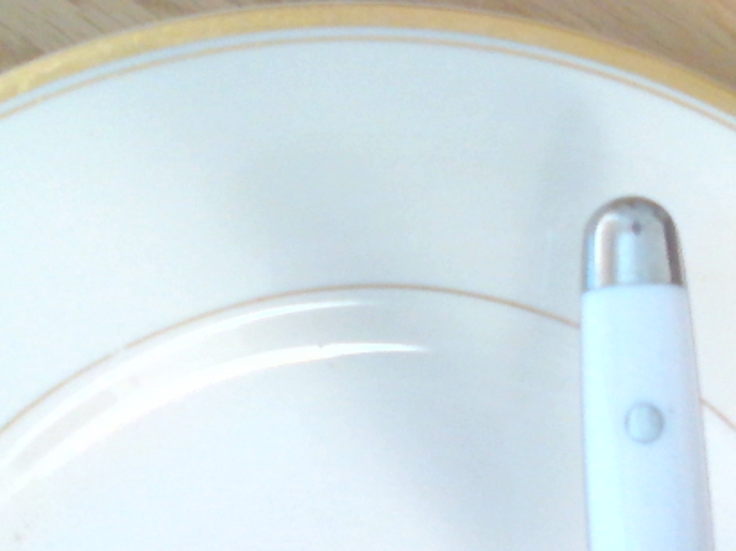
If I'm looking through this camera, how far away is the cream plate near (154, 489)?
7.3 inches
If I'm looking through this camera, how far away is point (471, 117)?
7.0 inches
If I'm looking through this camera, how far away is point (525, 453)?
7.4 inches
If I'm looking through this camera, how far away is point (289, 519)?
7.3 inches
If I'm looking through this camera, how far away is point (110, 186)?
6.9 inches
